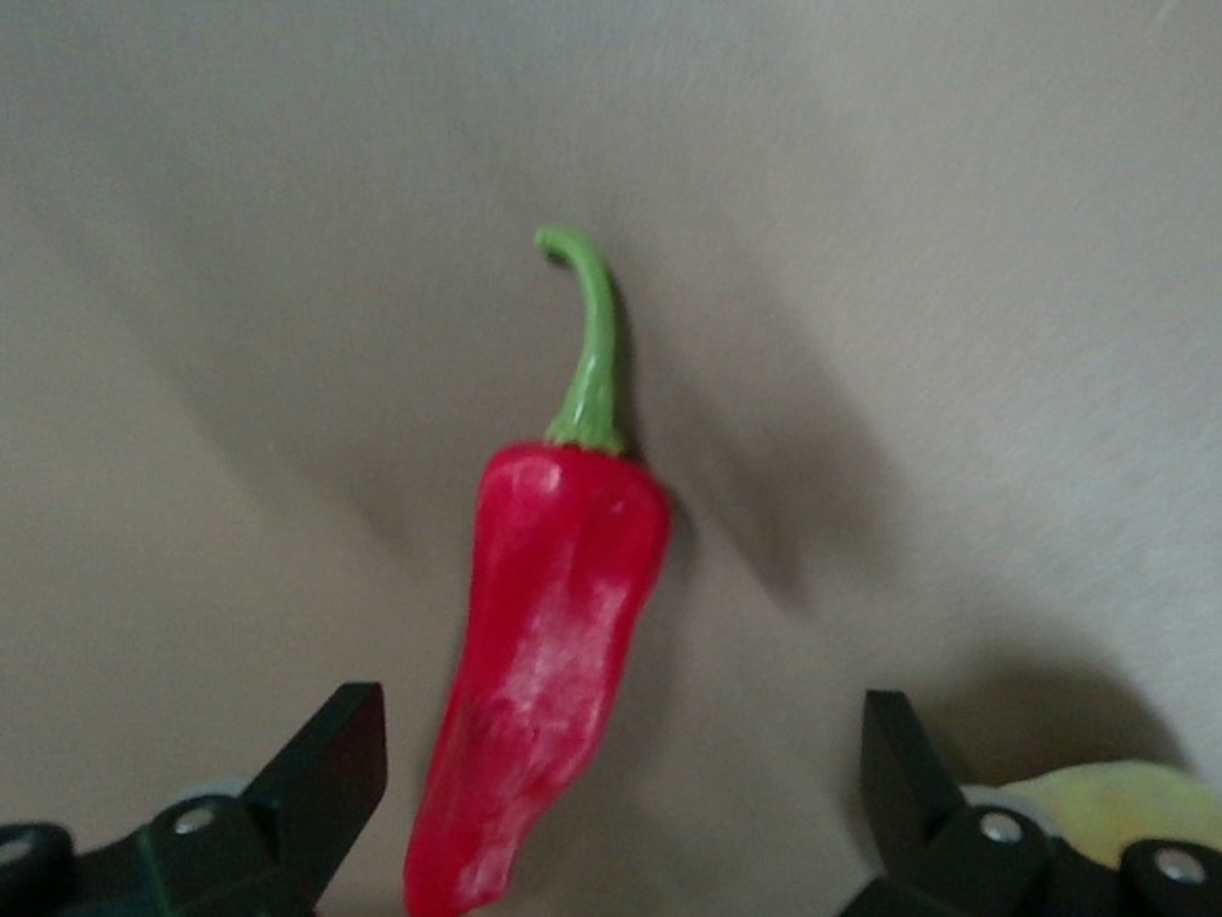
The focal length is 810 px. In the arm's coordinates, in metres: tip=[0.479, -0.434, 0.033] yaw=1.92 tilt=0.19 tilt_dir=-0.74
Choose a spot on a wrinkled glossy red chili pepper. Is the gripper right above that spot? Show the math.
Wrinkled glossy red chili pepper: pixel (538, 677)
Going straight down, the gripper lands at: (658, 659)
Error right in the picture ≈ -0.018 m
Error up in the picture ≈ 0.011 m, ignoring height (the point only appears below the landing spot because of the viewpoint)
Picture right, in the arm's axes = (cos(yaw), sin(yaw)) = (cos(1.92), sin(1.92)) = (-0.342, 0.940)
Picture up, in the arm's axes = (-sin(yaw), cos(yaw)) = (-0.940, -0.342)
Move = error right × picture right + error up × picture up = -0.018 × (-0.342, 0.940) + 0.011 × (-0.940, -0.342) = (-0.004, -0.021) m
New position = tip + move = (0.479, -0.434) + (-0.004, -0.021) = (0.475, -0.455) m
Length of the move = √((-0.004)² + (-0.021)²) = 0.021 m
Lined up (within 0.02 m)? 0.021 ≥ 0.02, so no
